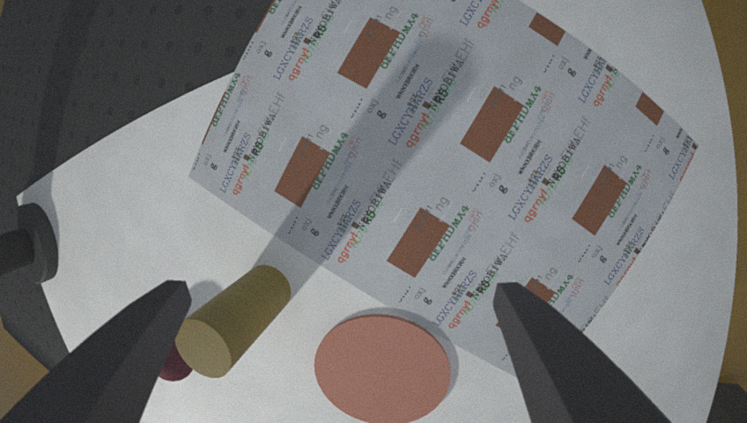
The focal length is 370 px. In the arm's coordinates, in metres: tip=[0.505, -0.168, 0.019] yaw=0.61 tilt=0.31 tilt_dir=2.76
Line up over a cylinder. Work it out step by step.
Cylinder: pixel (232, 321)
Going straight down, the gripper lands at: (384, 217)
Error right in the image: about -0.069 m
Error up in the image: about -0.042 m
Image right, in the arm's axes = (cos(yaw), sin(yaw)) = (cos(0.61), sin(0.61)) = (0.820, 0.573)
Image up, in the arm's axes = (-sin(yaw), cos(yaw)) = (-0.573, 0.820)
Move = error right * image right + error up * image up = -0.069 * (0.820, 0.573) + (-0.042) * (-0.573, 0.820) = (-0.033, -0.074) m
Target = tip + move = (0.505, -0.168) + (-0.033, -0.074) = (0.472, -0.242) m
Distance to move = sqrt((-0.033)^2 + (-0.074)^2) = 0.081 m
Lined up before the move (within 0.02 m)? 0.081 >= 0.02, so no
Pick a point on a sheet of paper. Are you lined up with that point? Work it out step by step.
Sheet of paper: pixel (444, 157)
Going straight down, the gripper lands at: (384, 217)
Error right in the image: about 0.035 m
Error up in the image: about 0.038 m
Image right, in the arm's axes = (cos(yaw), sin(yaw)) = (cos(0.61), sin(0.61)) = (0.820, 0.573)
Image up, in the arm's axes = (-sin(yaw), cos(yaw)) = (-0.573, 0.820)
Move = error right * image right + error up * image up = 0.035 * (0.820, 0.573) + 0.038 * (-0.573, 0.820) = (0.007, 0.051) m
Target = tip + move = (0.505, -0.168) + (0.007, 0.051) = (0.512, -0.117) m
Distance to move = sqrt(0.007^2 + 0.051^2) = 0.051 m
Lined up (within 0.02 m)? 0.051 >= 0.02, so no
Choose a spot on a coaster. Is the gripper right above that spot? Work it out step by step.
Coaster: pixel (382, 369)
Going straight down, the gripper lands at: (384, 217)
Error right in the image: about 0.001 m
Error up in the image: about -0.109 m
Image right, in the arm's axes = (cos(yaw), sin(yaw)) = (cos(0.61), sin(0.61)) = (0.820, 0.573)
Image up, in the arm's axes = (-sin(yaw), cos(yaw)) = (-0.573, 0.820)
Move = error right * image right + error up * image up = 0.001 * (0.820, 0.573) + (-0.109) * (-0.573, 0.820) = (0.063, -0.089) m
Target = tip + move = (0.505, -0.168) + (0.063, -0.089) = (0.568, -0.257) m
Distance to move = sqrt(0.063^2 + (-0.089)^2) = 0.109 m
Lined up (within 0.02 m)? 0.109 >= 0.02, so no
